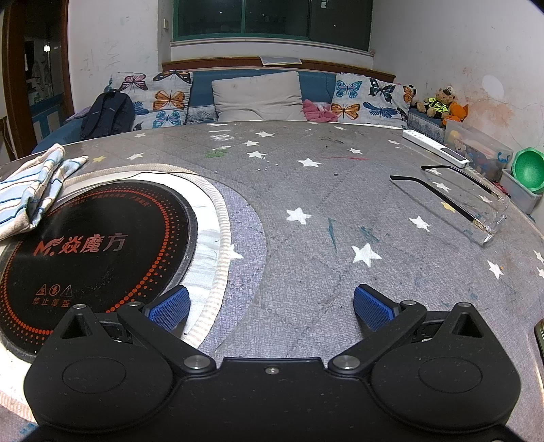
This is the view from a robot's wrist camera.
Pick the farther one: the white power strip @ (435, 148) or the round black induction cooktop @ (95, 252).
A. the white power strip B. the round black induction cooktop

A. the white power strip

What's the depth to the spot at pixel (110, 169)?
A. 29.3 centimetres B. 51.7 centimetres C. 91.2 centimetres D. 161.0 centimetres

A. 29.3 centimetres

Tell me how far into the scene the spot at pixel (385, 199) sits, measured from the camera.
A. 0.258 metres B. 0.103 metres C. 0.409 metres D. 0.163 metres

A. 0.258 metres

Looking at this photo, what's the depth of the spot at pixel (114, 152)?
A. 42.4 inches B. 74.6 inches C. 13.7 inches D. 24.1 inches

C. 13.7 inches

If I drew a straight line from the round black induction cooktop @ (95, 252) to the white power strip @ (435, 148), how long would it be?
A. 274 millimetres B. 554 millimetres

B. 554 millimetres

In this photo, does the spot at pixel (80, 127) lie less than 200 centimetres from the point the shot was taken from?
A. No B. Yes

B. Yes

